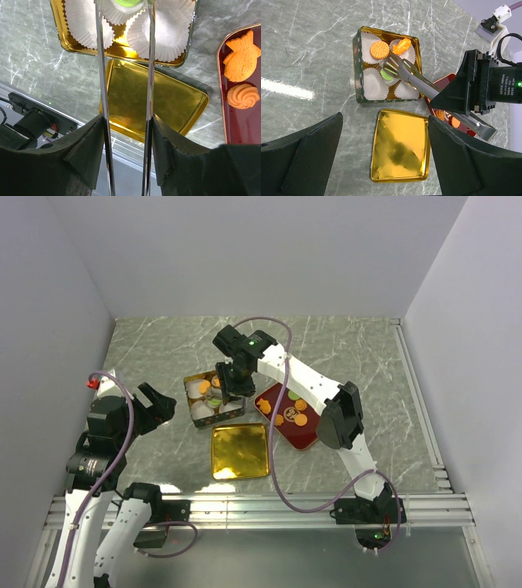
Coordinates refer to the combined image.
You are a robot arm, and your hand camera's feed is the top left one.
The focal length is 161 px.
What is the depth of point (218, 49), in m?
0.198
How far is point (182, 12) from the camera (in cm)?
18.8
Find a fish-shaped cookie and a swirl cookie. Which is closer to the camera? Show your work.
Fish-shaped cookie: pixel (241, 58), depth ≈ 19.6 cm
Swirl cookie: pixel (242, 96), depth ≈ 22.5 cm
Compare the depths: 19.6 < 22.5
Closer: fish-shaped cookie
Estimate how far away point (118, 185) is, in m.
0.548
